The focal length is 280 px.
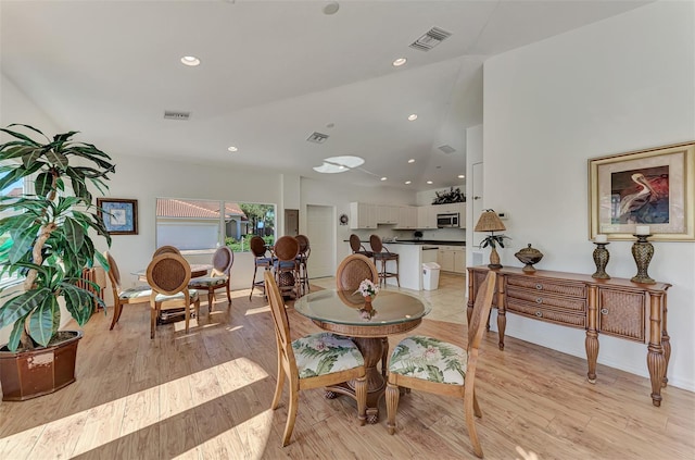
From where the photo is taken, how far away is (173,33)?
2.27 meters

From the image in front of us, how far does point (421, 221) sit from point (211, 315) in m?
6.81

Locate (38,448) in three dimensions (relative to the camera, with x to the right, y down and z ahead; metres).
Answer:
(-1.82, 1.28, 1.68)

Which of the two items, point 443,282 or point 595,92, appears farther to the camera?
point 443,282

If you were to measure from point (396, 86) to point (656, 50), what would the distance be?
8.40ft

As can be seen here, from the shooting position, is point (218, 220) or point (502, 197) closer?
point (502, 197)

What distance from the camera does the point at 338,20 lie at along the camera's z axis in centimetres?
239

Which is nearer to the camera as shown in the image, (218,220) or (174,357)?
(174,357)

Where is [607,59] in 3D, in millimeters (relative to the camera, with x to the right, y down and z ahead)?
(2415, -1583, 2646)

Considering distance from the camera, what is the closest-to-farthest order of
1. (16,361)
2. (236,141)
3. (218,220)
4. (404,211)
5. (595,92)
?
1. (16,361)
2. (595,92)
3. (236,141)
4. (218,220)
5. (404,211)

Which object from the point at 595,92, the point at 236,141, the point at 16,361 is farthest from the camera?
the point at 236,141

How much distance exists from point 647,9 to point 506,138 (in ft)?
4.64

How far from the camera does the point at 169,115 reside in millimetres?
3762

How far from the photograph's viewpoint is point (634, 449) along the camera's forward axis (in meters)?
1.64

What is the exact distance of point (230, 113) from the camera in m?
4.08

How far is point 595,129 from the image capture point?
2.74 meters

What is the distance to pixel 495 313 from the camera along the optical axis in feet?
11.5

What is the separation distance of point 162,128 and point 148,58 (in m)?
1.89

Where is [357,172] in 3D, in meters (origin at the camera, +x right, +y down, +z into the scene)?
(0.26, -1.47, 7.29)

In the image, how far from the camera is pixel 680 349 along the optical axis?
2.30 meters

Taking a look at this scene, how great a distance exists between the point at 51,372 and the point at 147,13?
281 centimetres

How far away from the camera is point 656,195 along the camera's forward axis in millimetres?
2420

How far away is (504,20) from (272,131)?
3464 mm
